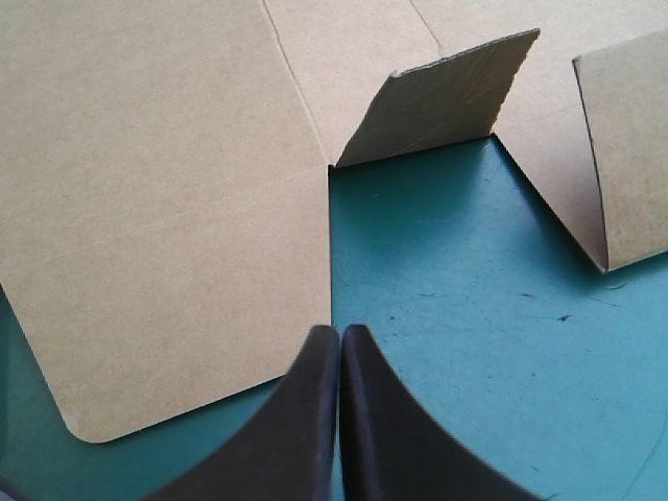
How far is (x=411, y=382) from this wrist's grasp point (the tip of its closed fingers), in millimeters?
121

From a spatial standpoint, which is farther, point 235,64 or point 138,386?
point 235,64

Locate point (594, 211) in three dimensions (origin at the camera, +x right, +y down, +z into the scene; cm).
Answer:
(13.7, -0.8, 27.2)

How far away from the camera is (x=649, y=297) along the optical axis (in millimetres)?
248

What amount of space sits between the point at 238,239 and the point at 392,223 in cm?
8.2

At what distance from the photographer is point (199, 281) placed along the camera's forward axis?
0.259 meters

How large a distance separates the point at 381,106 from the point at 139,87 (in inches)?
6.77

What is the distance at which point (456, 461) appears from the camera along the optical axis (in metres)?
0.069

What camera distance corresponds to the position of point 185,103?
316 mm

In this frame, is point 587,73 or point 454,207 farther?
point 454,207

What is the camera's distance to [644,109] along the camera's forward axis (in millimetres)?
225

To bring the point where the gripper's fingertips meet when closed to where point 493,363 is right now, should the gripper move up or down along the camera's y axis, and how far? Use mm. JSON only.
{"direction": "down", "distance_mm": 30}

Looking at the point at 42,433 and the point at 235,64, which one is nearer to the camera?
the point at 42,433

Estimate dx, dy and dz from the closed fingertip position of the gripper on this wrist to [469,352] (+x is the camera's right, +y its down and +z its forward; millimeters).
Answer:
(61, 26, 115)

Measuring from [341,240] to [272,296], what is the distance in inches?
1.83

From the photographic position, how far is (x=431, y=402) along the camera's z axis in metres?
0.228

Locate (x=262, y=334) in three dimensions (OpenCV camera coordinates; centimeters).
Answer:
(-3.3, 5.1, 24.5)

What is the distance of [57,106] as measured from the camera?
318 millimetres

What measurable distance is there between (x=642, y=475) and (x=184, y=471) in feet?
0.618

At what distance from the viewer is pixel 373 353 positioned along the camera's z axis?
10.3cm

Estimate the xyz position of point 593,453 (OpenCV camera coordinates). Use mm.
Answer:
(108, 94, 215)

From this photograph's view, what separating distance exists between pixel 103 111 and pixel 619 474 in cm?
32.4

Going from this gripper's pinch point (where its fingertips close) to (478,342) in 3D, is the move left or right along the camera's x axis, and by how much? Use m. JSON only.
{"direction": "right", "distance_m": 0.066}

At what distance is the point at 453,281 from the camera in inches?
10.06

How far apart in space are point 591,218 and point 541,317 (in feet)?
0.212
